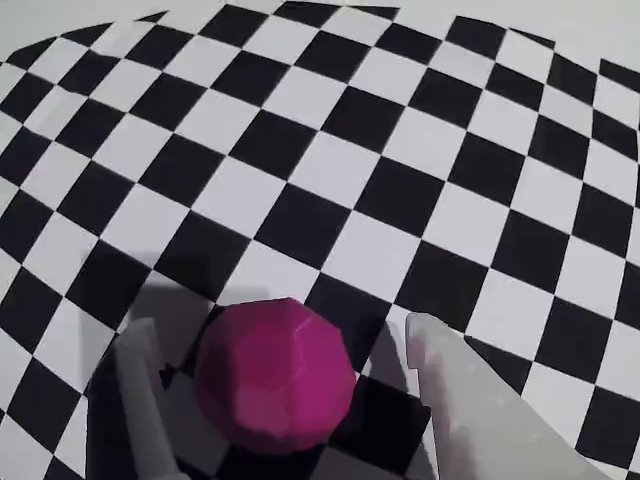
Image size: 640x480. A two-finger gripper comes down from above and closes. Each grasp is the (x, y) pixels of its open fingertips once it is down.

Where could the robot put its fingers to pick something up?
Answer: [[165, 427], [392, 350]]

